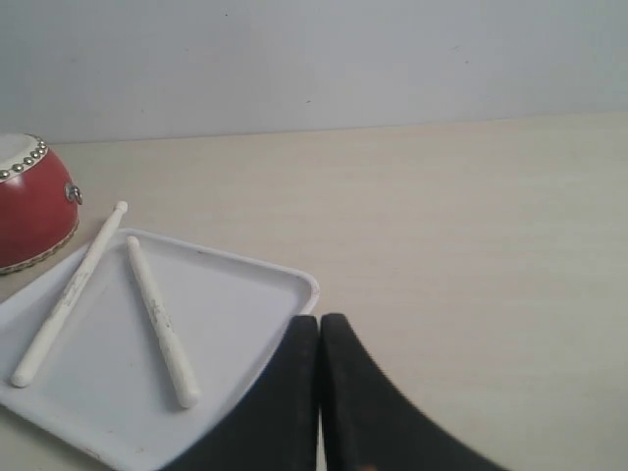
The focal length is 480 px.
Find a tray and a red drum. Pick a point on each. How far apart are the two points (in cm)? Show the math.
Tray: at (101, 392), depth ≈ 34.2 cm
Red drum: at (40, 198), depth ≈ 46.0 cm
Gap across the image ≈ 17.7 cm
Depth gap = 46.0 − 34.2 = 11.8 cm
Total distance = √(gap across the image² + depth gap²) = √(17.7² + 11.8²) = 21.3 cm
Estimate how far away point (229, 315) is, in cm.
39.2
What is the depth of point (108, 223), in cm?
50.6
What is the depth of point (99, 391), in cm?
34.4
